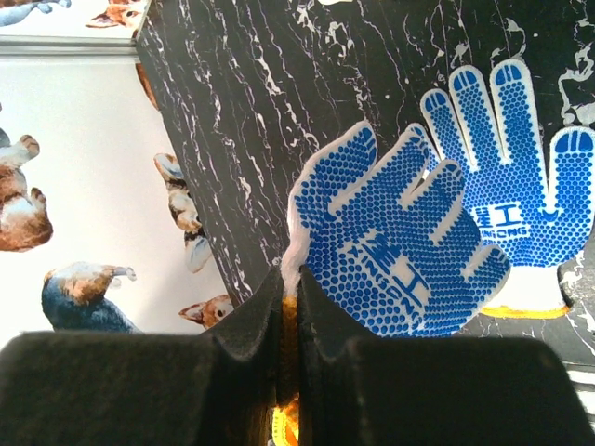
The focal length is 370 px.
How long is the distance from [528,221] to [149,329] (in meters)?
0.732

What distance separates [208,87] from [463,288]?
0.577 metres

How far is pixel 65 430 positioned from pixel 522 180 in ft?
1.128

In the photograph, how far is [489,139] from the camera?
1.010ft

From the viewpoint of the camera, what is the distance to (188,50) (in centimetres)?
64.8

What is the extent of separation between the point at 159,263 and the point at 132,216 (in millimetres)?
121

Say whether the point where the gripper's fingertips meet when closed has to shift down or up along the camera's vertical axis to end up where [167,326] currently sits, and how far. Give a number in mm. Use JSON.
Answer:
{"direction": "down", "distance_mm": 200}

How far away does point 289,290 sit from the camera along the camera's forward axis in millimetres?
120

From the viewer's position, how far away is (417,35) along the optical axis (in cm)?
33.2

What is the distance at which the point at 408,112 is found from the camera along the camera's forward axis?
14.29 inches

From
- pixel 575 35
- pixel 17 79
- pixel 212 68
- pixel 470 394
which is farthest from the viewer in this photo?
pixel 17 79

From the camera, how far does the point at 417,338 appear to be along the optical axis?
33 millimetres

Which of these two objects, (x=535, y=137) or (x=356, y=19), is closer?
(x=535, y=137)

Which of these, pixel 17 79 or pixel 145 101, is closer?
pixel 17 79

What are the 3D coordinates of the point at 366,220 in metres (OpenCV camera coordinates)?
(0.032, -0.003, 0.173)

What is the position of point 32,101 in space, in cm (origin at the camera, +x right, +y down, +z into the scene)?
(-54.1, -25.5, 73.2)

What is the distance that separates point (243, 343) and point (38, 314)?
776 mm

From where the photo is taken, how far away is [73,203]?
742mm

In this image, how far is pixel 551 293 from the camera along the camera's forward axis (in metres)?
0.304

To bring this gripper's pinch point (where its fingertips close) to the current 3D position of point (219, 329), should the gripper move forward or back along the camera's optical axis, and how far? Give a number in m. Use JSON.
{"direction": "back", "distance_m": 0.067}

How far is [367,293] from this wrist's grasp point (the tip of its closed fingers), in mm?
34

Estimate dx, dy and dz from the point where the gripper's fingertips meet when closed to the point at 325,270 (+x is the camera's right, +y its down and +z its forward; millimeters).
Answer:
(14, -1, 3)

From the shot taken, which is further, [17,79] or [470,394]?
[17,79]

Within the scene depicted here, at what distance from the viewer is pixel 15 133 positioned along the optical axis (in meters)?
0.706

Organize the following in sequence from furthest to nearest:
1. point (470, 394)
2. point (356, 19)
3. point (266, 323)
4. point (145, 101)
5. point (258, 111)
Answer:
point (145, 101), point (258, 111), point (356, 19), point (266, 323), point (470, 394)

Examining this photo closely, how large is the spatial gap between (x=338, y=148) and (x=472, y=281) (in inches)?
3.92

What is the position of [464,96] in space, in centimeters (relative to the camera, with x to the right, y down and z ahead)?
(14.4, -11.4, 31.4)
